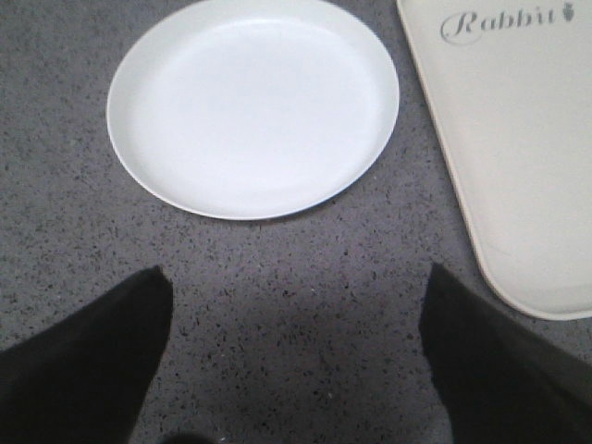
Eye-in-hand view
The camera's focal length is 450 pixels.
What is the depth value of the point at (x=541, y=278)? 24.1 cm
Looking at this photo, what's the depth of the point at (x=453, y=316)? 9.7 cm
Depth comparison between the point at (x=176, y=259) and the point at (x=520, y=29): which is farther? the point at (x=520, y=29)
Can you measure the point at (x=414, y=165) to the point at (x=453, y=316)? 19.3 cm
